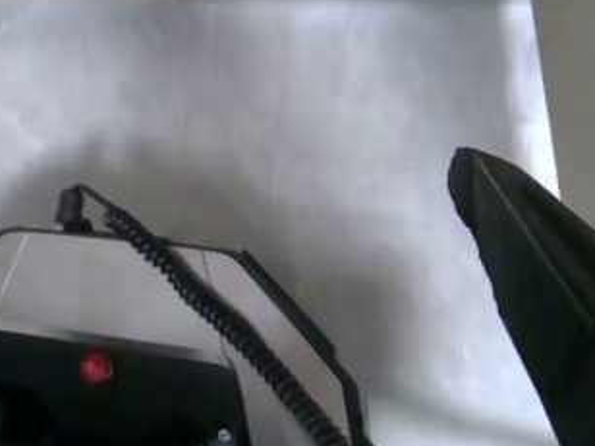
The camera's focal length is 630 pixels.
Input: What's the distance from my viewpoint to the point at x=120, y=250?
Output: About 553 mm
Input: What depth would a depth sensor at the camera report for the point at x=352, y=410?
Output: About 546 mm
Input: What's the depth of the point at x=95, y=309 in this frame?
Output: About 549 mm
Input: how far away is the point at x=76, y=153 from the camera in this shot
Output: About 821 mm
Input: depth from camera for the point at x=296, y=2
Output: About 804 mm
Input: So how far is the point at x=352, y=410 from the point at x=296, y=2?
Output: About 506 mm
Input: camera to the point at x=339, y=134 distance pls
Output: About 793 mm
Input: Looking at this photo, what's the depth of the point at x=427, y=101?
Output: About 786 mm
